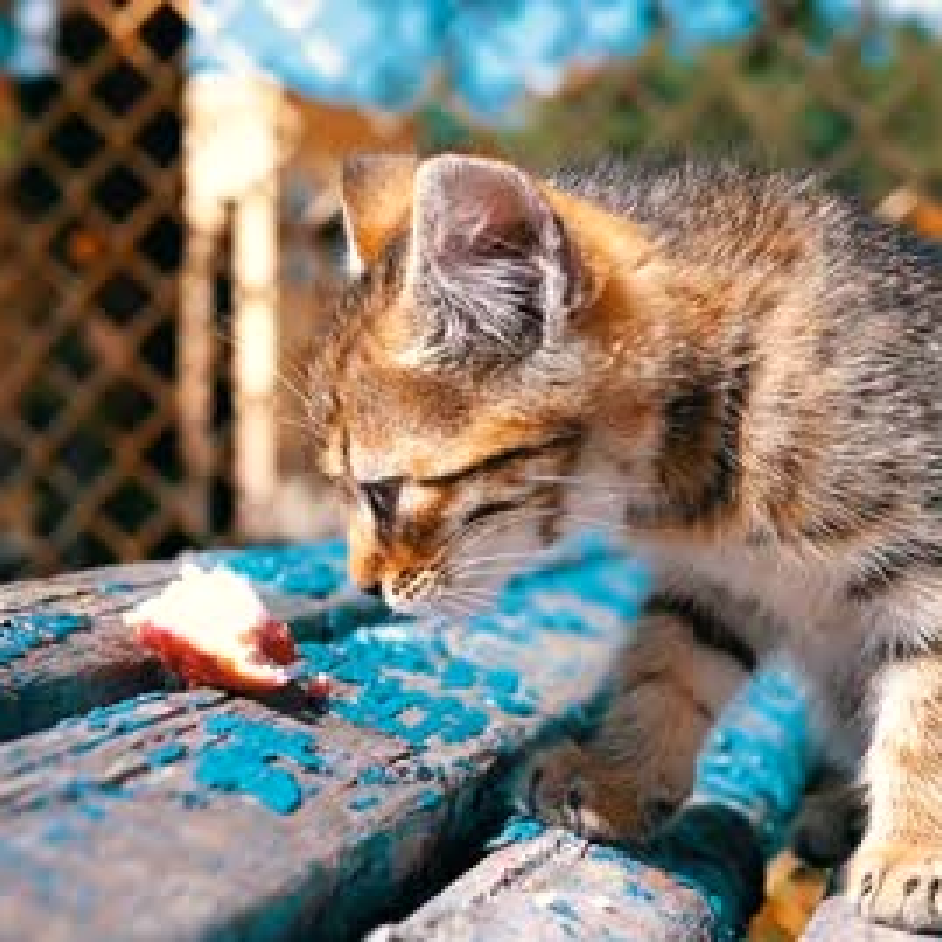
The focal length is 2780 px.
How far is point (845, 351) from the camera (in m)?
0.566
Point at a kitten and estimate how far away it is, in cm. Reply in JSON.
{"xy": [796, 513], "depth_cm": 55.3}
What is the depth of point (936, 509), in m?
0.557
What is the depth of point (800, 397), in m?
0.558
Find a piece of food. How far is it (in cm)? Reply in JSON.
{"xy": [215, 632], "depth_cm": 52.4}
